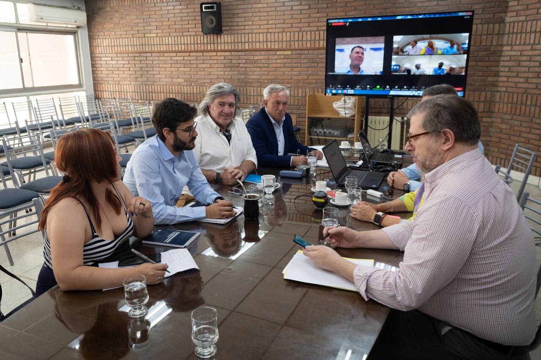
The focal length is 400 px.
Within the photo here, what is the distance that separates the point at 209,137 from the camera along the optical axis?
3.25m

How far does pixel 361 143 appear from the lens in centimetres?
383

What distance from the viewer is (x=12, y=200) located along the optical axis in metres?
3.40

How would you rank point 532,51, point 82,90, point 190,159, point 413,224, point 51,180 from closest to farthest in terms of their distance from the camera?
point 413,224 < point 190,159 < point 51,180 < point 532,51 < point 82,90

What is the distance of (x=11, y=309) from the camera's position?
263 centimetres

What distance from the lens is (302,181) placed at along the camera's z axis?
290 cm

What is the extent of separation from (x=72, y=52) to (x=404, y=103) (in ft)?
24.2

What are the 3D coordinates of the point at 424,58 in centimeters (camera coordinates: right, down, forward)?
(191, -151, 493)

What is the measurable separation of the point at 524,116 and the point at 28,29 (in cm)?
910

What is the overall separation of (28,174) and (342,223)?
4.43m

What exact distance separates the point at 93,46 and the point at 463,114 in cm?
959

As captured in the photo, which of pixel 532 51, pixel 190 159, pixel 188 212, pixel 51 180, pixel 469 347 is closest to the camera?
pixel 469 347

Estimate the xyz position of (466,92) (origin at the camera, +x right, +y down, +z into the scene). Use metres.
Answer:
(3.14, -1.40, 6.38)

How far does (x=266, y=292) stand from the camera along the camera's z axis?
1419mm

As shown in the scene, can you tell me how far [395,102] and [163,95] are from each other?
486 centimetres

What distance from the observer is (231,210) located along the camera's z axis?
2.12m

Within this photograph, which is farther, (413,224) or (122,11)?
(122,11)

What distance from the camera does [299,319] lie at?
126cm

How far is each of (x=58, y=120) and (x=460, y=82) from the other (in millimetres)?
6526

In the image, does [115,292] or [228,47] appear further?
[228,47]

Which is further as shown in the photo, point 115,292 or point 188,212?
point 188,212

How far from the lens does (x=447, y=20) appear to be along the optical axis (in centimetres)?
476

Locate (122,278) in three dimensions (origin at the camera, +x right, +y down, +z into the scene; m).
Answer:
(-0.54, 0.36, 1.45)
